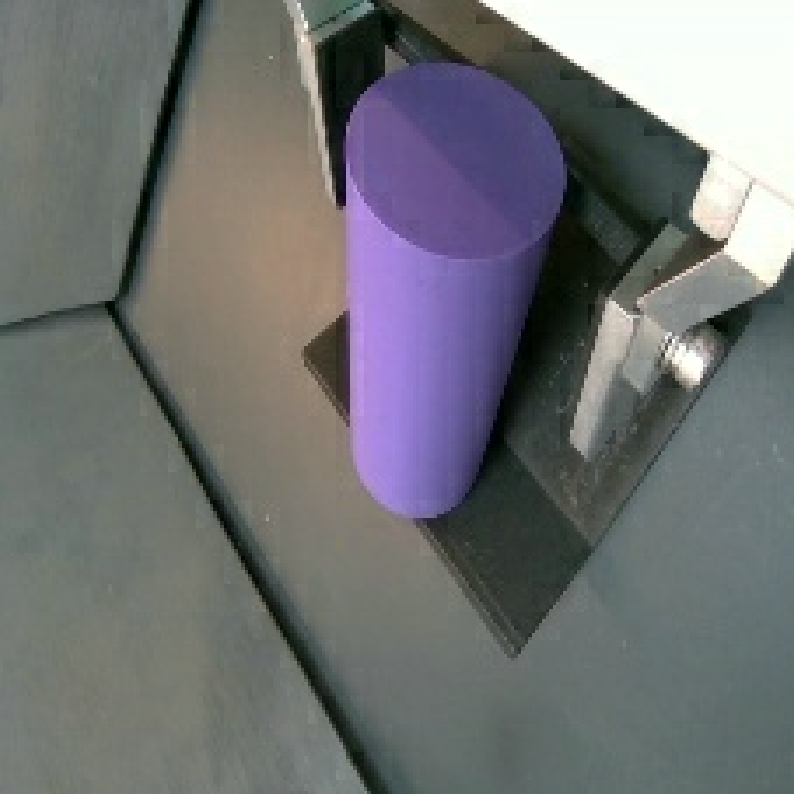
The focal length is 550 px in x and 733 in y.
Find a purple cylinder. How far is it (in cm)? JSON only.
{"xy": [456, 180], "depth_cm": 11.7}
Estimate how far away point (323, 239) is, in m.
0.259
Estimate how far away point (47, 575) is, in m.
0.300
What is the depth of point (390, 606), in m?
0.255
